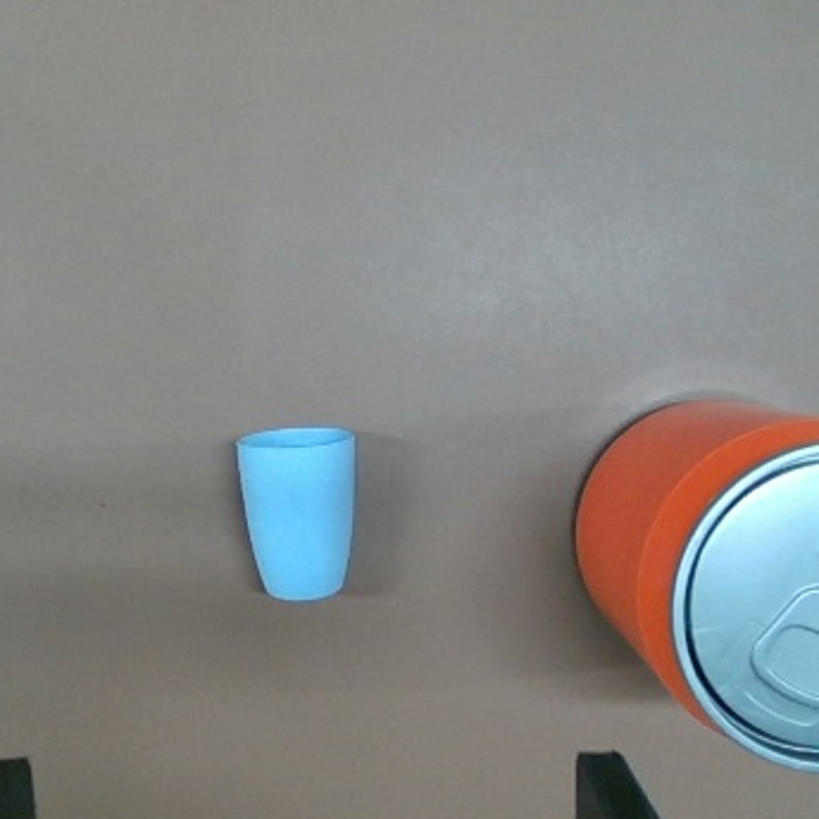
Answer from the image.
- Gripper aimed at the cup, within 2.4 cm? Write 1 for yes and 0 for no.
- 0
- how far forward along the gripper's pointing direction is the cup relative to the finger tips
Use cm.
- 43 cm
